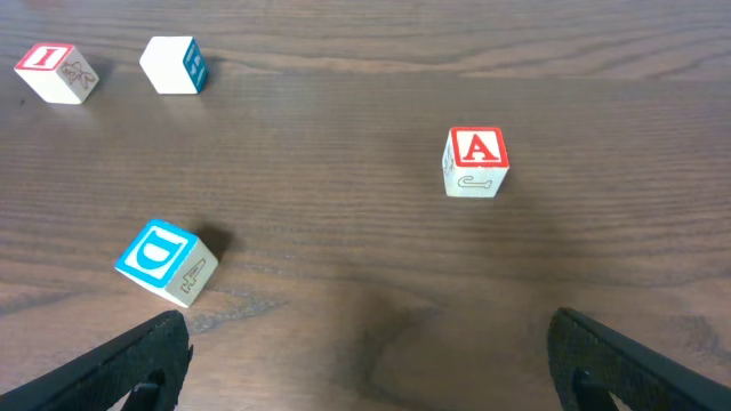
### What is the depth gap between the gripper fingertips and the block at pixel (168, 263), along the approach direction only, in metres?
0.074

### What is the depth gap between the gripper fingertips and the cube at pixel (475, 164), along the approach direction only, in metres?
0.121

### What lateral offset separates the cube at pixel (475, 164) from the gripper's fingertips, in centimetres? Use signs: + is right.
6.1

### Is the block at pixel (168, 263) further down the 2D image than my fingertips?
no

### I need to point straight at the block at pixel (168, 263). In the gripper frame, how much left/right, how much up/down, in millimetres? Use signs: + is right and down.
(-92, 26)

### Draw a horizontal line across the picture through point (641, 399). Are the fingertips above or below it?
above

